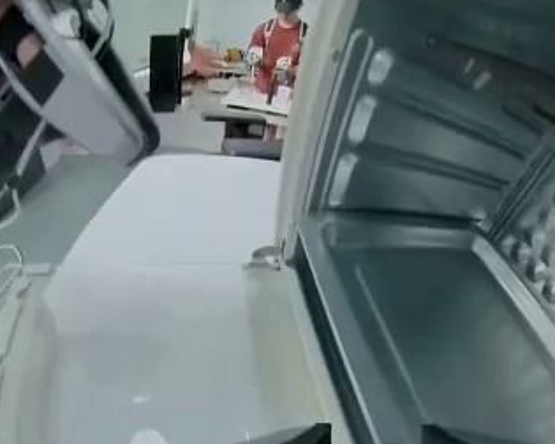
- the grey baking tray at (423, 330) range from camera: 15.2 cm
- point (312, 115) distance from viewpoint: 17.4 cm
- point (212, 268) range from camera: 25.5 cm
- camera-to-point (133, 240) distance: 29.0 cm
- point (483, 191) to point (409, 337) depth separation: 7.3 cm
- farther-by point (404, 265) vs point (436, 57): 5.4 cm
